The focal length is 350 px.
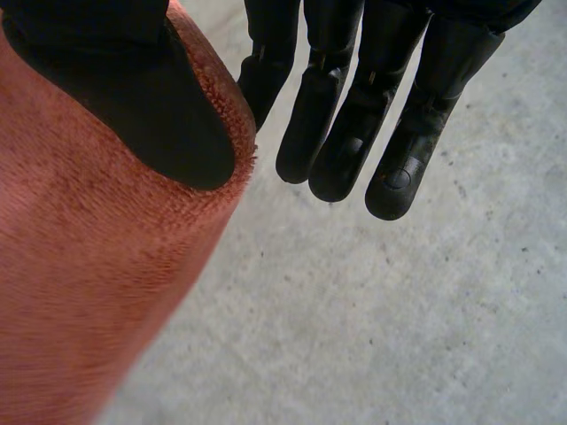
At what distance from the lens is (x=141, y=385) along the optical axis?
0.51 metres

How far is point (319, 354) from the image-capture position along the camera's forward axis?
57.1 centimetres

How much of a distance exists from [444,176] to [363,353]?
1.205ft

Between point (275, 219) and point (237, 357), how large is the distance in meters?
0.23

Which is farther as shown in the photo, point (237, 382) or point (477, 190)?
point (477, 190)

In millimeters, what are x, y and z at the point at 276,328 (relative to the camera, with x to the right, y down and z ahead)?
(-6, 193, 565)

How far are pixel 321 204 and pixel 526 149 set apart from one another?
47.3cm

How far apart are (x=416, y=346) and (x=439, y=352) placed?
0.05 metres

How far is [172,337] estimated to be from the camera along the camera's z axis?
53.1 cm

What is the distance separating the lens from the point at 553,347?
0.66 metres

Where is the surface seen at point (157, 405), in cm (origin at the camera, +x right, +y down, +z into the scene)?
(-18.2, 29.0, 51.1)

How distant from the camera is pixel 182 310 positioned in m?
0.54

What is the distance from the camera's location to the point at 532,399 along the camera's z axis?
630mm

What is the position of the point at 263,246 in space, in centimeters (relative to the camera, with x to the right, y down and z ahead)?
(-2.8, 6.2, 58.4)

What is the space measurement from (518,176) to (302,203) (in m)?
0.47

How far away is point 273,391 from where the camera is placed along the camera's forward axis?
0.55m

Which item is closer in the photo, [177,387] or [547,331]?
[177,387]

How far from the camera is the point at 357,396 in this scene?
572 millimetres

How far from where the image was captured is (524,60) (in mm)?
768

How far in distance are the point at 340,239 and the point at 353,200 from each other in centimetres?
7.5
